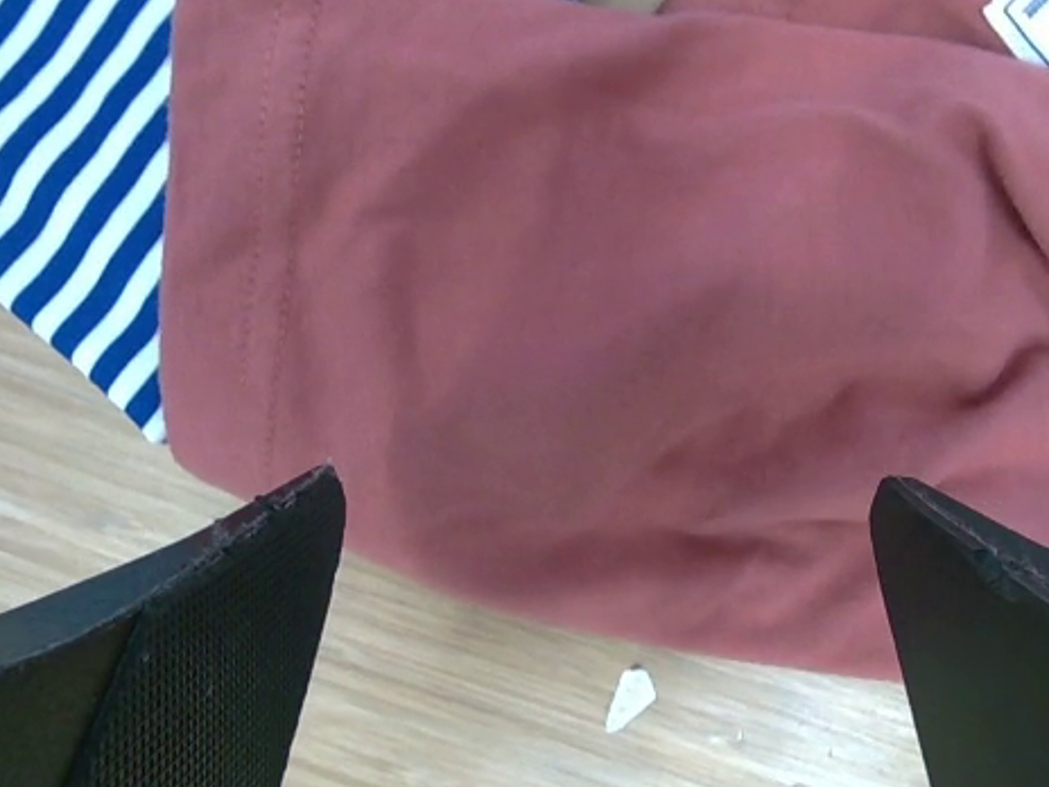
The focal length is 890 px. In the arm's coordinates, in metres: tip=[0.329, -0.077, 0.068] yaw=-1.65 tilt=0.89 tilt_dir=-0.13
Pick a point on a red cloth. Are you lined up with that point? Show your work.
Red cloth: at (611, 292)
Going straight down, the gripper lands at: (604, 477)
Error right in the image: about 0.001 m
Error up in the image: about 0.038 m
Image right, in the arm's axes = (cos(yaw), sin(yaw)) = (cos(-1.65), sin(-1.65)) = (-0.079, -0.997)
Image up, in the arm's axes = (-sin(yaw), cos(yaw)) = (0.997, -0.079)
Move = error right * image right + error up * image up = 0.001 * (-0.079, -0.997) + 0.038 * (0.997, -0.079) = (0.038, -0.004) m
Target = tip + move = (0.329, -0.077) + (0.038, -0.004) = (0.367, -0.081) m
Length of the move = sqrt(0.038^2 + (-0.004)^2) = 0.038 m
Lined up (within 0.02 m)? 0.038 >= 0.02, so no
